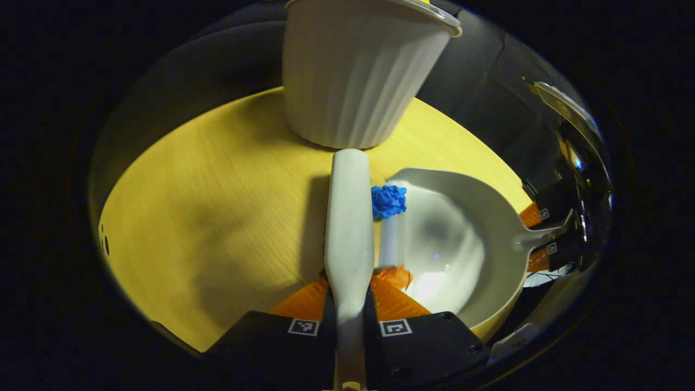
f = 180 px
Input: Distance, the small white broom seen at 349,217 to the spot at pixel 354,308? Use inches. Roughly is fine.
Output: Roughly 3 in
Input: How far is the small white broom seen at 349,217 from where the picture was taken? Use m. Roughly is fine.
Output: Roughly 0.12 m
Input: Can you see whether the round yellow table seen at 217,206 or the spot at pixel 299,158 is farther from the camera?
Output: The spot at pixel 299,158
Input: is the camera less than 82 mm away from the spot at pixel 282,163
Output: Nope
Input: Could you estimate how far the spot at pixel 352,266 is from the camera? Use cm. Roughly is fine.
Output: Roughly 10 cm
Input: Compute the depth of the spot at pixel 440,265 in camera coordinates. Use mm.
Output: Roughly 162 mm
